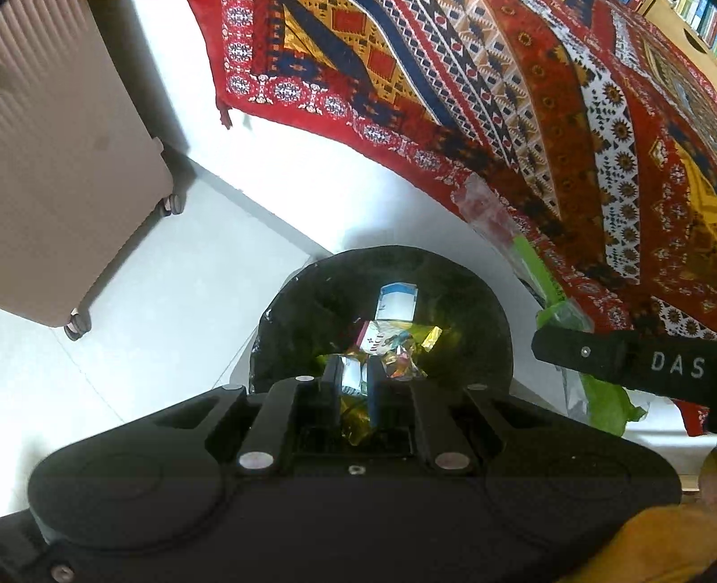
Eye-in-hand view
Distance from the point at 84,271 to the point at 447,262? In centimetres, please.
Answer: ~75.0 cm
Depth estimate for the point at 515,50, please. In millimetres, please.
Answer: Looks like 158 mm.
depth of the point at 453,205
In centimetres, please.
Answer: I'd estimate 33.1 cm.
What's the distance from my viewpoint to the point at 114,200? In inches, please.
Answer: Around 22.1 in.
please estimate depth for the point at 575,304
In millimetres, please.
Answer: Roughly 153 mm.
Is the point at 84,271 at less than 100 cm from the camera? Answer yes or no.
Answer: yes
